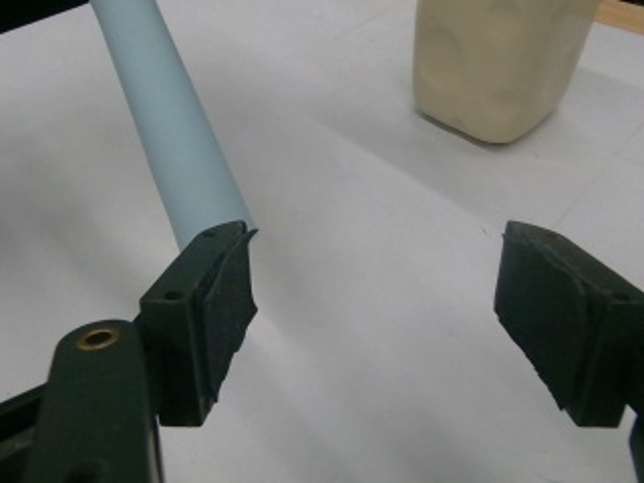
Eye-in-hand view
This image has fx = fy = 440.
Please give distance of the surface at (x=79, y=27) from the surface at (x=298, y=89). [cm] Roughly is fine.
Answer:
25 cm.
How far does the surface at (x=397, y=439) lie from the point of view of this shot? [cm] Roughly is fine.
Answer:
17 cm.
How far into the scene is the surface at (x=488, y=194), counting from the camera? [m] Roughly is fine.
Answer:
0.24 m.
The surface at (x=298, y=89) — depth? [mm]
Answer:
329 mm.
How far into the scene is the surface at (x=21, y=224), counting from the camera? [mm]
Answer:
266 mm.
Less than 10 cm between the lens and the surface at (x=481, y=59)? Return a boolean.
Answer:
False
